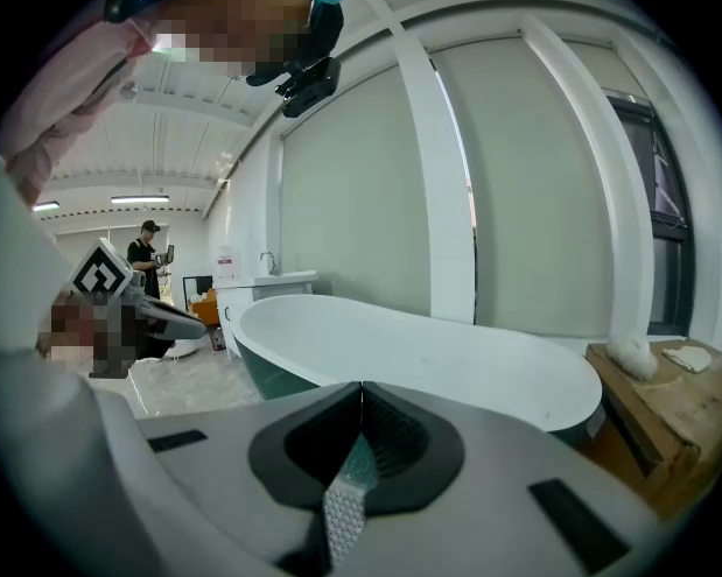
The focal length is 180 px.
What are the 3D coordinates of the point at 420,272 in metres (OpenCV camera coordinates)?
(0.350, -0.097, 1.013)

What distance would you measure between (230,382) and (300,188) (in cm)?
186.8

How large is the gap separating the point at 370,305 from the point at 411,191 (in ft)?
2.422

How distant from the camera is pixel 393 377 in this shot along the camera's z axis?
83.4 centimetres

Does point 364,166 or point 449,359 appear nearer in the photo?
point 449,359

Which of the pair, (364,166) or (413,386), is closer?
(413,386)

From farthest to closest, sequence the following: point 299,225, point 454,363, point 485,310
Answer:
point 299,225 → point 485,310 → point 454,363

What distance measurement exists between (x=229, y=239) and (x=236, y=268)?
69.9 centimetres

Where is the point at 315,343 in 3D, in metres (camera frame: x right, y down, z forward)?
(-0.247, 0.297, 0.920)

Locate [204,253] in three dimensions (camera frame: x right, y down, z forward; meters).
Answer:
(-4.256, -0.982, 3.871)

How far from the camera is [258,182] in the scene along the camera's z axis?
1.762 m

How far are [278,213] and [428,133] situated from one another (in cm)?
162.3

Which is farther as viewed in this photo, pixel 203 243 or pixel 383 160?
pixel 203 243

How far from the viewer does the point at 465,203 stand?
712 millimetres

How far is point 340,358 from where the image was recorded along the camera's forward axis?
0.912 metres

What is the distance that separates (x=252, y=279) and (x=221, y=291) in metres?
0.765

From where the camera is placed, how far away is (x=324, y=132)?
1325 mm

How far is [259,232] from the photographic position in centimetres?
177.4

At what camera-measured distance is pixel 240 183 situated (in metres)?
2.114

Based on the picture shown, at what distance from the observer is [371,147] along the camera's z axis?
109.4cm

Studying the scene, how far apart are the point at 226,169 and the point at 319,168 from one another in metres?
2.308

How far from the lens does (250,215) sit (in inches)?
75.59

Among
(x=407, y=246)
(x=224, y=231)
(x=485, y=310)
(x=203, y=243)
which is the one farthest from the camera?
(x=203, y=243)
